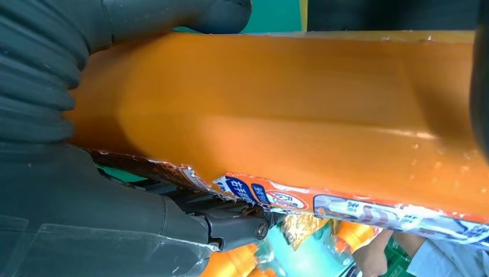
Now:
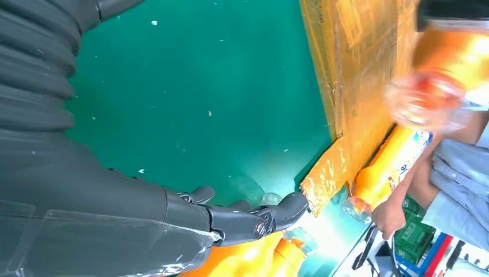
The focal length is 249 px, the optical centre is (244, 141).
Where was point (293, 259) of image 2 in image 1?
out of view
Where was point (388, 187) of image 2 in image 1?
[372, 232]
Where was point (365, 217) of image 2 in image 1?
[344, 258]
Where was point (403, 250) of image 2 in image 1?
out of view
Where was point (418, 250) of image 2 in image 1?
out of view
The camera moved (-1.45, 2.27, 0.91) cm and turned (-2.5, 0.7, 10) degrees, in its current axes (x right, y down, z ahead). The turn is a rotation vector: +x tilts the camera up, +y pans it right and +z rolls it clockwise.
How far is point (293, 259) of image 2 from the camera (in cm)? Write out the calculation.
Match in image 1: out of view, so can't triangulate
Depth ≈ 37.8 cm
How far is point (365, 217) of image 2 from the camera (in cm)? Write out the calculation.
Match in image 1: (344, 258)
Lens distortion: small
Without the rotation = (344, 258) rotated by (2.5, -0.7, -10) degrees = (356, 226)
Shift in x = 356 - 365 = -9 px, too small to triangulate
Depth ≈ 50.6 cm
